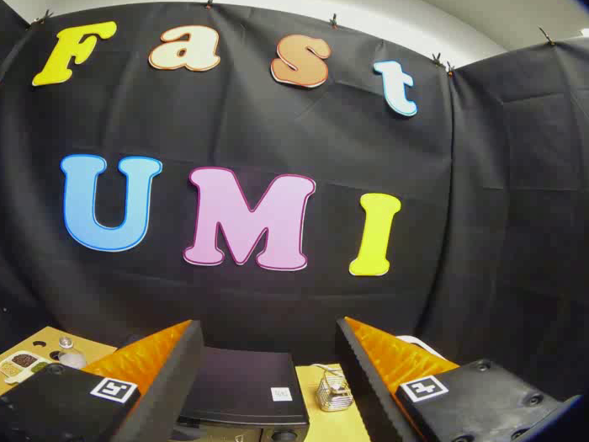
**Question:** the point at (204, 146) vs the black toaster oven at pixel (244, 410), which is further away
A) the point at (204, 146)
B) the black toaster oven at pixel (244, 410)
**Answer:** A) the point at (204, 146)

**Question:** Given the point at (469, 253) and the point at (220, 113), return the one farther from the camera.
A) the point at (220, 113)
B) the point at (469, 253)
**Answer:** B) the point at (469, 253)

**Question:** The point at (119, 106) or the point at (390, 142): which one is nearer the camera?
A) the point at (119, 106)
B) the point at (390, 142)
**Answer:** A) the point at (119, 106)

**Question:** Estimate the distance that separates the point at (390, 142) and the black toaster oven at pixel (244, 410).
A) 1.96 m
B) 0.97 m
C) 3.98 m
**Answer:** B) 0.97 m

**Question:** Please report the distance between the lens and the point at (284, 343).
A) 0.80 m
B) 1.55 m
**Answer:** A) 0.80 m

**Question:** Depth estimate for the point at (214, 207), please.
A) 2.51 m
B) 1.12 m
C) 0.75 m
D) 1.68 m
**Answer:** C) 0.75 m

